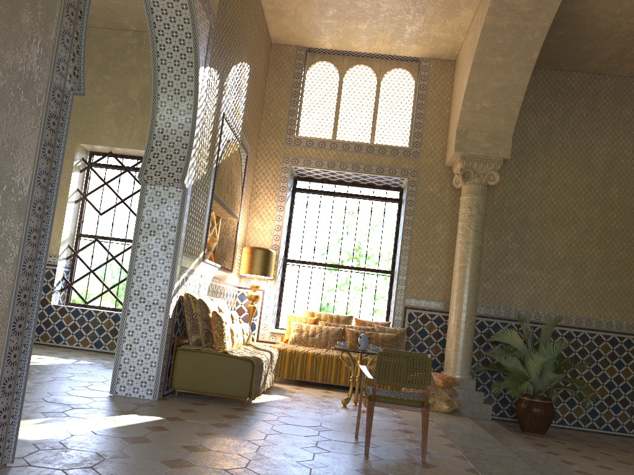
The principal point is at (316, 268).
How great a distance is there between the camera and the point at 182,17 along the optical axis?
757cm

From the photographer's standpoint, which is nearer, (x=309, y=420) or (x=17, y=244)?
(x=17, y=244)

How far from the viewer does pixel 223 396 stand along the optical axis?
8245mm

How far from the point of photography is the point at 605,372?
1238 cm

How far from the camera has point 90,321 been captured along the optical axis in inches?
514

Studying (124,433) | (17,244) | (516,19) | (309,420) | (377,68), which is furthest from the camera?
(377,68)

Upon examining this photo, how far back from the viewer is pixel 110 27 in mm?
13666

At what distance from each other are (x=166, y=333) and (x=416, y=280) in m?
6.66

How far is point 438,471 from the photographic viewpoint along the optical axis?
19.0 feet

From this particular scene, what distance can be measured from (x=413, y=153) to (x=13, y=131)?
33.7 feet

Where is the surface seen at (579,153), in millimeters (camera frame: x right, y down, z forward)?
(6154, -2702, 12866)

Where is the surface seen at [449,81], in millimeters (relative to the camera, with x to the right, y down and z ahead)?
(3192, -4493, 13175)

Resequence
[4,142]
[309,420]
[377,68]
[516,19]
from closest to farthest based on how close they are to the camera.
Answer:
[4,142] → [309,420] → [516,19] → [377,68]

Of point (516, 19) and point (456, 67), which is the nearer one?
point (516, 19)

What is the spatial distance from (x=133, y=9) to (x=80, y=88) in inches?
365

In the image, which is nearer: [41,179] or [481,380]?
[41,179]

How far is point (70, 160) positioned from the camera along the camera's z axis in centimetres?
1346

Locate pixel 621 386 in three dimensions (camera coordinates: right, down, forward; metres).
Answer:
(6.86, 2.68, 12.34)

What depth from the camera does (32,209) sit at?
432 cm

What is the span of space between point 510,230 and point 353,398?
5.91 m

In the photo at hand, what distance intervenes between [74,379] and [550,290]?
10.1m

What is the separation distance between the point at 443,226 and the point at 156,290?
7.34 m

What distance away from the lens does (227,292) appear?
11.8 metres
